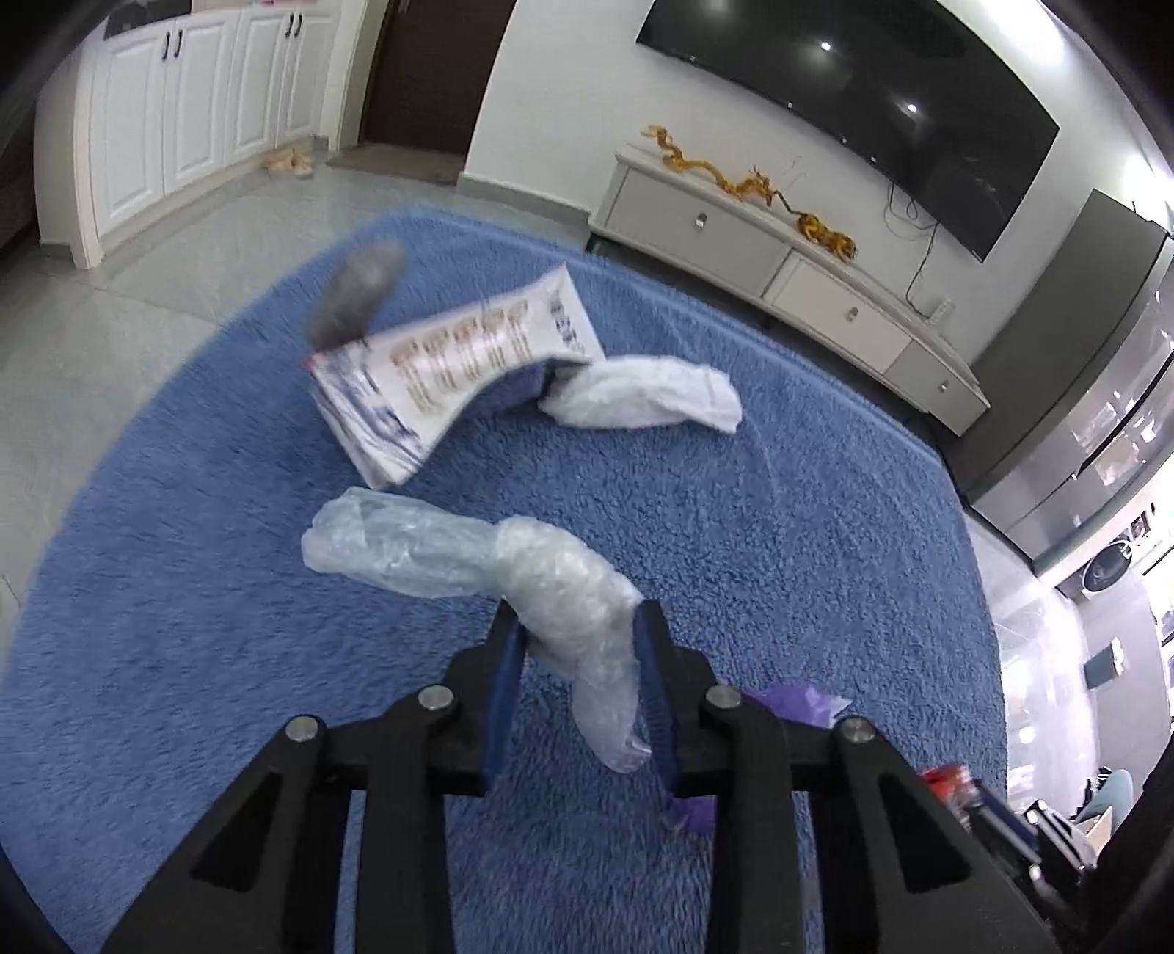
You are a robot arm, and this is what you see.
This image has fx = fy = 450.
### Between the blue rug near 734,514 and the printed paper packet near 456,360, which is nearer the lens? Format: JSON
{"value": "printed paper packet"}

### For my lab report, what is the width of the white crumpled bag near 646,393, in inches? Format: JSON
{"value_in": 1.5}

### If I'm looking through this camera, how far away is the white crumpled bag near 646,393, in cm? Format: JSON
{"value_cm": 21.3}

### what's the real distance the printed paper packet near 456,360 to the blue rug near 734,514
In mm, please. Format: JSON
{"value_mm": 153}

